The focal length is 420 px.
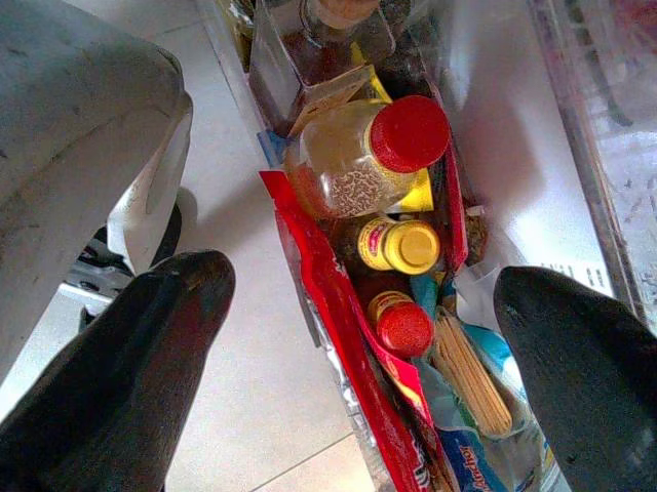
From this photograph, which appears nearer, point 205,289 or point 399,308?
point 205,289

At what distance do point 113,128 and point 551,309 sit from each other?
5.87 inches

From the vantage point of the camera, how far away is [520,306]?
90 millimetres

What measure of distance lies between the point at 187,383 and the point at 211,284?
20 millimetres

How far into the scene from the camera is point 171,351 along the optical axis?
0.07 metres

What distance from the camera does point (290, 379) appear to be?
0.66m

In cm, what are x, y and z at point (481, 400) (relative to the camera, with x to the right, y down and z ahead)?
(12.5, 12.8, 34.2)

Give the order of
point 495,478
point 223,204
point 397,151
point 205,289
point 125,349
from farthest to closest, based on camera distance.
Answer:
point 223,204 > point 495,478 > point 397,151 > point 205,289 > point 125,349

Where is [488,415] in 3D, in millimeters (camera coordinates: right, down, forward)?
(129, 140, 339)

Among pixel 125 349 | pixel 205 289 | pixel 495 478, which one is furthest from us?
pixel 495 478

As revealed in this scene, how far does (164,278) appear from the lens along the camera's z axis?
0.07 metres

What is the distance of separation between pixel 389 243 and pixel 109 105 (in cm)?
18.3

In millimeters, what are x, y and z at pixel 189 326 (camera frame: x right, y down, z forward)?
(-25, 15, 76)

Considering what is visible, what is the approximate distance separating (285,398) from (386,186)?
19.65 inches

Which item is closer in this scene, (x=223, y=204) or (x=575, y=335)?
(x=575, y=335)

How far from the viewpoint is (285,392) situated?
0.66 m

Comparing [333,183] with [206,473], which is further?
[206,473]

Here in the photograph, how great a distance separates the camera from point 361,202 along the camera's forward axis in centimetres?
27.2

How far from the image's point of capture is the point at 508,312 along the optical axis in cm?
9.6

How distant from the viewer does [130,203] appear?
0.783 ft

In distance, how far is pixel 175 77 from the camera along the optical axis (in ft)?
0.70

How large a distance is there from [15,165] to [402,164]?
0.17 m

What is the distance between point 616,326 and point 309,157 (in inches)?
8.73
